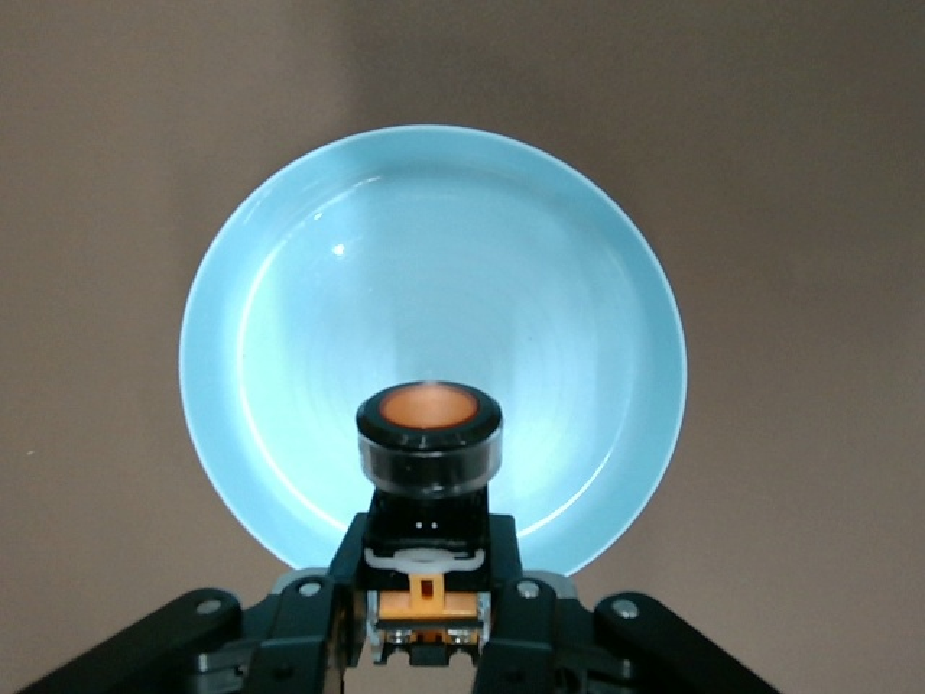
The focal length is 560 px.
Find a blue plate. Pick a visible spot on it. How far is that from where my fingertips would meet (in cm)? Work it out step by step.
Where the fingertips would meet: at (431, 565), depth ~ 16.4 cm
Blue plate: at (415, 252), depth ~ 20.4 cm
Forward = object depth - fingertip depth = 20.4 - 16.4 = 4.0 cm
Right of the fingertips ~ -0.8 cm
Down from the fingertips ~ -9.9 cm
Total distance = sqrt(forward**2 + right**2 + down**2) = sqrt(4.0**2 + (-0.8)**2 + (-9.9)**2) = 10.7 cm
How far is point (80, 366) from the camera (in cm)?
22.6
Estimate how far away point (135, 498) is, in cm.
24.0
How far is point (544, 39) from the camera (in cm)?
19.3
